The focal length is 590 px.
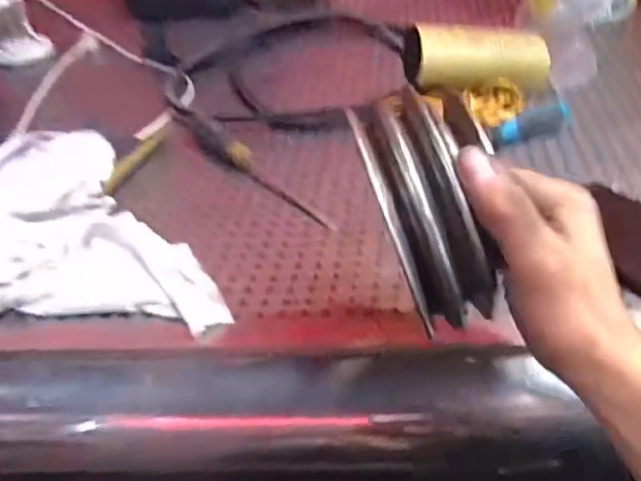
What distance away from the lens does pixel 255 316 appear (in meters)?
0.437

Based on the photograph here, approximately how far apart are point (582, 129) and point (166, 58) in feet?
1.880

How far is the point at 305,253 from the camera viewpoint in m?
0.500

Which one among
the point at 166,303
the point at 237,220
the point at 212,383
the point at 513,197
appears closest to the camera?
the point at 513,197

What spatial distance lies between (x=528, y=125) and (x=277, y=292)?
0.317m

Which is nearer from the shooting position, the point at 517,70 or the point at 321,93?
the point at 517,70

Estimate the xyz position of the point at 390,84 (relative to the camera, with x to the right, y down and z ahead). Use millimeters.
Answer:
(91, -199, 750)

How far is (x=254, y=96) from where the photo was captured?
762mm

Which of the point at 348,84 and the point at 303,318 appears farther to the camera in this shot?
the point at 348,84

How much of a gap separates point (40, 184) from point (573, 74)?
58.7 cm

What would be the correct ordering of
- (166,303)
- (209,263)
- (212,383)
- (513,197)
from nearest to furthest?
(513,197)
(212,383)
(166,303)
(209,263)

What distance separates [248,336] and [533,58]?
41.5cm

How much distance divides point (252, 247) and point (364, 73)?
1.157 ft

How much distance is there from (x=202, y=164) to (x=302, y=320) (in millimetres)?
288

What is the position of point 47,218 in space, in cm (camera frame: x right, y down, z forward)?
(-23.0, -1.9, 54.0)

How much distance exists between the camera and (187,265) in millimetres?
471

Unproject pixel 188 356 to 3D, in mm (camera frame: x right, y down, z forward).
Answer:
(-87, 77, 409)

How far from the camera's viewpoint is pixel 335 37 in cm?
87.8

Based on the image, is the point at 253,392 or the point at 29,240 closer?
the point at 253,392

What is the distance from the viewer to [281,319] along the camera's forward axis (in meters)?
0.429

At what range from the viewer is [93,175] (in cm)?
57.6

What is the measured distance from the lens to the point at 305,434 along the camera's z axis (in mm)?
403

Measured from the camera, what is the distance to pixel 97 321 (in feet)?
1.501
